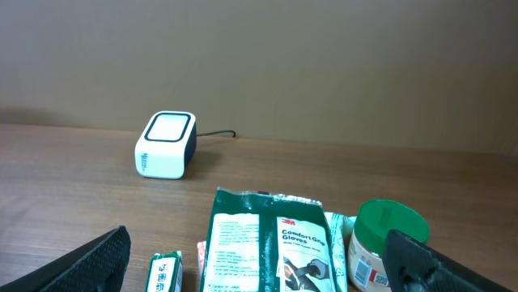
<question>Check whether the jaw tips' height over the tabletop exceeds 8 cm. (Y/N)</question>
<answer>Y</answer>
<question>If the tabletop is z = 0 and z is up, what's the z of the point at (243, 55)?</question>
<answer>18.9 cm</answer>
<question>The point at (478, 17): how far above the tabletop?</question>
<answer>27.5 cm</answer>
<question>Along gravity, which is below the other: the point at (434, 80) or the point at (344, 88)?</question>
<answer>the point at (344, 88)</answer>
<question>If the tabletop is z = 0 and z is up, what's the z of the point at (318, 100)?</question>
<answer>10.0 cm</answer>
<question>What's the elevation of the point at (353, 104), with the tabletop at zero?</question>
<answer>9.5 cm</answer>
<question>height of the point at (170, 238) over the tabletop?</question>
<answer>0.0 cm</answer>
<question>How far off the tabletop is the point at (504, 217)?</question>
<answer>0.0 cm</answer>
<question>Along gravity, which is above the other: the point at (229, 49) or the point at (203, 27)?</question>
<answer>the point at (203, 27)</answer>
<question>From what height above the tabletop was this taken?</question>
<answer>26.0 cm</answer>
